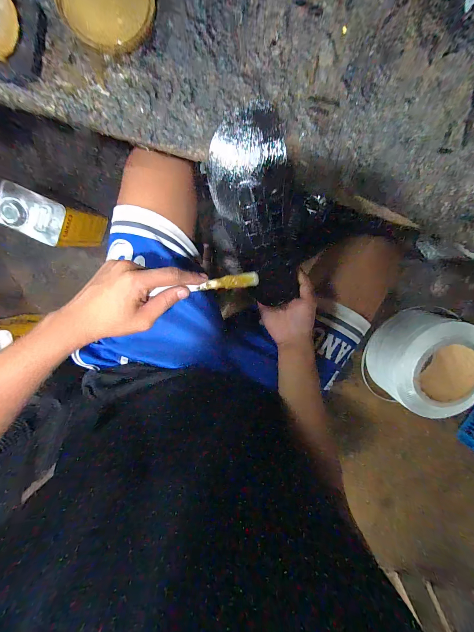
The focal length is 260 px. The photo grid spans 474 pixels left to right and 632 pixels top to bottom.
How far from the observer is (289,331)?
405 millimetres

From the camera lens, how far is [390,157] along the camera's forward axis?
307 millimetres

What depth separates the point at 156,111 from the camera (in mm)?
293

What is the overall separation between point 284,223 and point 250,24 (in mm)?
207

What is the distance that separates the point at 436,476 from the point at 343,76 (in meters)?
1.282

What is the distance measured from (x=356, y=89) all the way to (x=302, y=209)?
0.437 ft

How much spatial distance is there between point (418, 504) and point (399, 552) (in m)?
0.222

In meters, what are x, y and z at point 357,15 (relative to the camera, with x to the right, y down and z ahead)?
(0.128, -0.319, 0.275)

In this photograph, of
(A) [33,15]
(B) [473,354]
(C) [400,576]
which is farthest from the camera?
(C) [400,576]

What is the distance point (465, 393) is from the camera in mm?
881

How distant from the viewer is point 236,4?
0.896 feet

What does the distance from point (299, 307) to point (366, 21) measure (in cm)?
32.4

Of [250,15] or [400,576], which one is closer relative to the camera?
[250,15]

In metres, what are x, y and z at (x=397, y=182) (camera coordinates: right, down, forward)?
(0.197, -0.164, 0.318)

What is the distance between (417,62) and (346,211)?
6.30 inches

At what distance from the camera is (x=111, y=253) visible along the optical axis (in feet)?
1.336

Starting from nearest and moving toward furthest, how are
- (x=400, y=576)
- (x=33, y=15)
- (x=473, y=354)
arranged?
1. (x=33, y=15)
2. (x=473, y=354)
3. (x=400, y=576)

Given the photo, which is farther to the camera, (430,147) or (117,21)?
(430,147)

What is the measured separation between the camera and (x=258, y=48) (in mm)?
284

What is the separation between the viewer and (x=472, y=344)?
32.79 inches

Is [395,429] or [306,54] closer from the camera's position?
[306,54]

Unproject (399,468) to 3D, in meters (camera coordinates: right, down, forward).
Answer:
(0.684, 0.644, 1.095)

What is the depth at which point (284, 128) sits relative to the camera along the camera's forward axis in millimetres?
301
